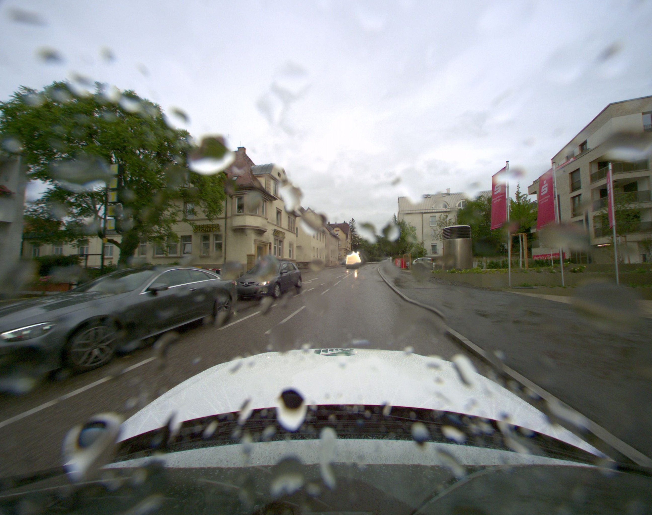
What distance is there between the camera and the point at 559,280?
12.2 metres

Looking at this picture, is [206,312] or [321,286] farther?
[321,286]

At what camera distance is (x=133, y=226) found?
15925 mm

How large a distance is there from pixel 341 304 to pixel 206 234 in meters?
19.7

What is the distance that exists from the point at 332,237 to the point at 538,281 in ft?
149

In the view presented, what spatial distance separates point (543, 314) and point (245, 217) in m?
20.8

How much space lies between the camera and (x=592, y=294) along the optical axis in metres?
10.9

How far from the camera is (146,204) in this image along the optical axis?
43.6ft

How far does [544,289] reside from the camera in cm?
1087

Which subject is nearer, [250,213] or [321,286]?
[321,286]

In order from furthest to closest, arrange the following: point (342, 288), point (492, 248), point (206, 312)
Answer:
point (492, 248) → point (342, 288) → point (206, 312)

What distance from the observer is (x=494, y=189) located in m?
13.1

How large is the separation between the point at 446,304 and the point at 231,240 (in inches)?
783

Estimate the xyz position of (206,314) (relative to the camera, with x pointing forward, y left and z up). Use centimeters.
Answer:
(578, 294, -136)

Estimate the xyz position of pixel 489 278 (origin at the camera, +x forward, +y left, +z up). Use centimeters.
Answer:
(1219, -792, -112)

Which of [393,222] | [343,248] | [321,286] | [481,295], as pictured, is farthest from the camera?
[343,248]

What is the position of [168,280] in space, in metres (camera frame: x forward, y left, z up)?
(5.20, 3.46, -0.52)

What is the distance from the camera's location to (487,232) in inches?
1611

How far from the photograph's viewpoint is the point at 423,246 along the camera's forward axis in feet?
155

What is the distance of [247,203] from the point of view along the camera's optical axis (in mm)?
21838

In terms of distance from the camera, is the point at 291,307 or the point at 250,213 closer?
the point at 291,307

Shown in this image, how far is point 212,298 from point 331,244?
4883 cm

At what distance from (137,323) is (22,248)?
47.8 feet
